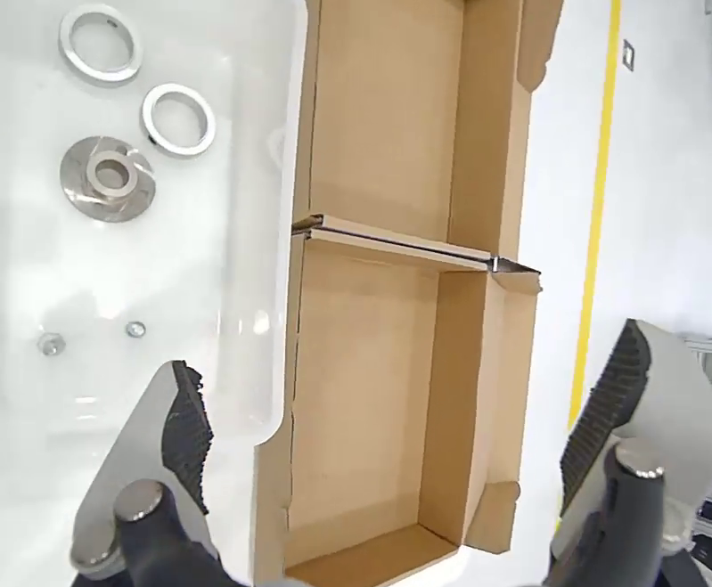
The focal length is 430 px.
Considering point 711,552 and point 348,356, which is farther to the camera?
point 711,552

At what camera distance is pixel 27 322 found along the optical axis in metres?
0.301

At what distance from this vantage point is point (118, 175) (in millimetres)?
317

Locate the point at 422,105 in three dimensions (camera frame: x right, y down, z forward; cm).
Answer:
(6.6, -20.0, 47.3)

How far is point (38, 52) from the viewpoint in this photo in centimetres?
30.2

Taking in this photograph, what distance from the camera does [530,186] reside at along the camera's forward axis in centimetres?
167.1

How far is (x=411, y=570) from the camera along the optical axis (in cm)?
40.0

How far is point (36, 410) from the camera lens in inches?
11.95

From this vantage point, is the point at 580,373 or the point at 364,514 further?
the point at 580,373

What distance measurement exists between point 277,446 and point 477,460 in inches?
9.75

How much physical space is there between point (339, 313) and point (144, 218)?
0.577 feet

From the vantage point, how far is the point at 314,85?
1.161ft

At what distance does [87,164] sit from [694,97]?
3380mm

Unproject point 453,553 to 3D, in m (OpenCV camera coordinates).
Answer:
(0.099, 0.286, 0.434)

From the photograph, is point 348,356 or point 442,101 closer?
point 348,356

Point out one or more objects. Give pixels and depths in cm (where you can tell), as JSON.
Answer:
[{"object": "hub", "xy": [107, 178], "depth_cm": 31.4}, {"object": "nuts", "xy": [50, 343], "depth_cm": 30.8}, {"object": "rings", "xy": [98, 46]}]

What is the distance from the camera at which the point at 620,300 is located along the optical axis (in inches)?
82.74

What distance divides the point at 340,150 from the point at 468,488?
1.222ft
